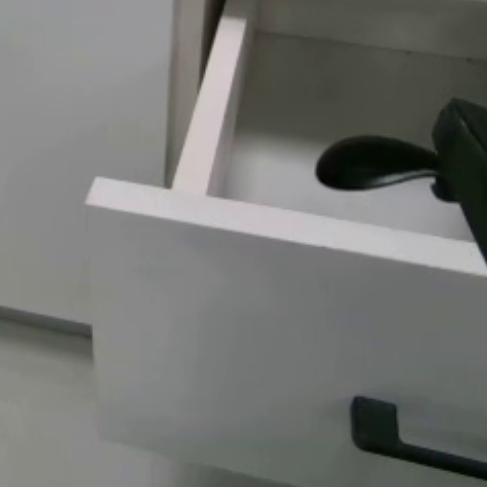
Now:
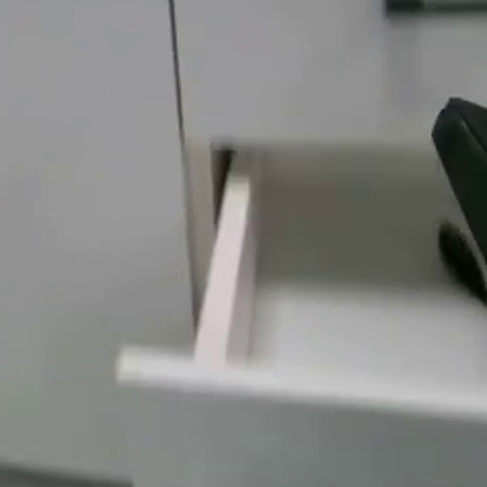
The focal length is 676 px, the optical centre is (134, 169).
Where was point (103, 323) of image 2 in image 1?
[72, 164]
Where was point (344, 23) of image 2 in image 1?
out of view
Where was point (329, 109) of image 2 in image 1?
out of view
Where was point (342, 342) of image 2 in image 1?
[319, 202]
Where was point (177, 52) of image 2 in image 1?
out of view
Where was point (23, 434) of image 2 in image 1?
out of view
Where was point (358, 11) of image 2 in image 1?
out of view
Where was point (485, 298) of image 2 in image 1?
hidden
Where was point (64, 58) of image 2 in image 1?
out of view
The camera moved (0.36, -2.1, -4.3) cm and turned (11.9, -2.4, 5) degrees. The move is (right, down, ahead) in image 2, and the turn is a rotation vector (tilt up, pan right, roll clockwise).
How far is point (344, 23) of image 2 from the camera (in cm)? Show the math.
In image 1: out of view, so can't triangulate
Depth by eye ≈ 43.2 cm
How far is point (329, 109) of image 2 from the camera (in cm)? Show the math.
In image 1: out of view, so can't triangulate
Depth by eye ≈ 46.2 cm
